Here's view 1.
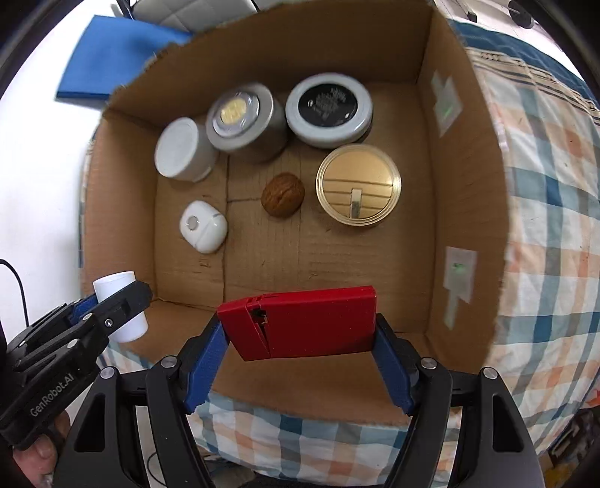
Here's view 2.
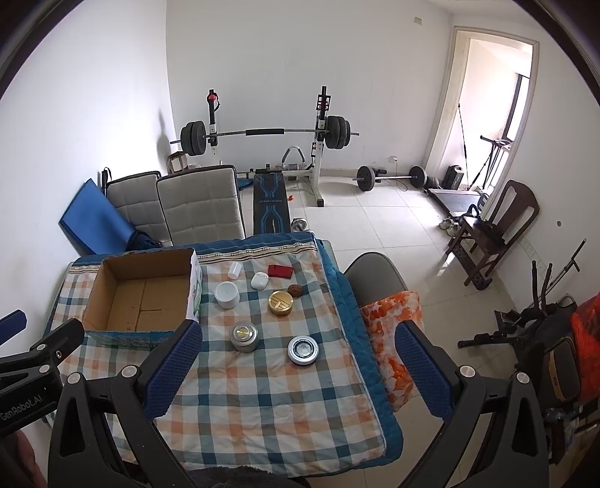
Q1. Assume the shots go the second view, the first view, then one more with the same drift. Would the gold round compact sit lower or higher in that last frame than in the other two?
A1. higher

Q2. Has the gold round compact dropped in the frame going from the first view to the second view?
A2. yes

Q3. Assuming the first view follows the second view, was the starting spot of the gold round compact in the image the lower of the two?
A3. yes

